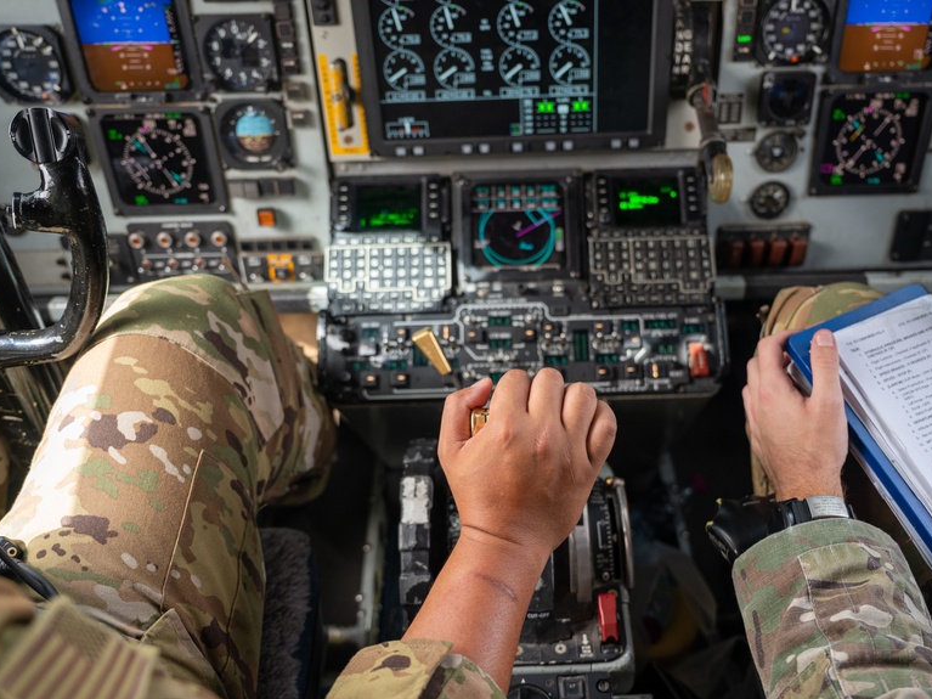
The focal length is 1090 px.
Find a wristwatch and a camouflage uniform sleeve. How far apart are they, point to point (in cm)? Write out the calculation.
Wristwatch: at (766, 519), depth ~ 71.6 cm
Camouflage uniform sleeve: at (851, 663), depth ~ 61.2 cm
Gap across the image ~ 7.4 cm
Depth gap = 71.6 - 61.2 = 10.4 cm
Distance = sqrt(gap across the image**2 + depth gap**2) = sqrt(7.4**2 + 10.4**2) = 12.8 cm
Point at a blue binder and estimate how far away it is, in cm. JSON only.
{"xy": [903, 492], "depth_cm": 71.5}
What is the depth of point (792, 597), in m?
0.658
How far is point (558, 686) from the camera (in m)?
0.828
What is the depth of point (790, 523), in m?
0.697
